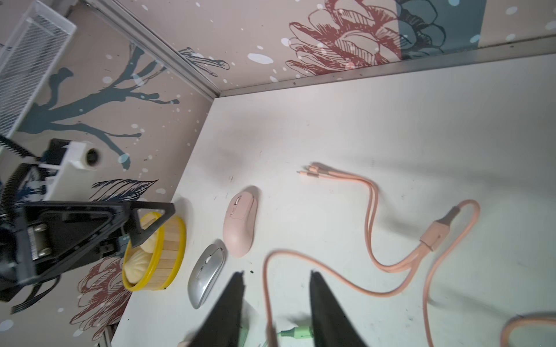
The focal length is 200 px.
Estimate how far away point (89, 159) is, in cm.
24.6
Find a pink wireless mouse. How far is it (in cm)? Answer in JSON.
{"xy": [242, 207], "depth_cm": 35.3}
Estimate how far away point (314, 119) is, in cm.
35.6
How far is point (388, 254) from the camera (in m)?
0.23
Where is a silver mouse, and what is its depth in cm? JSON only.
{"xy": [207, 268], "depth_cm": 36.5}
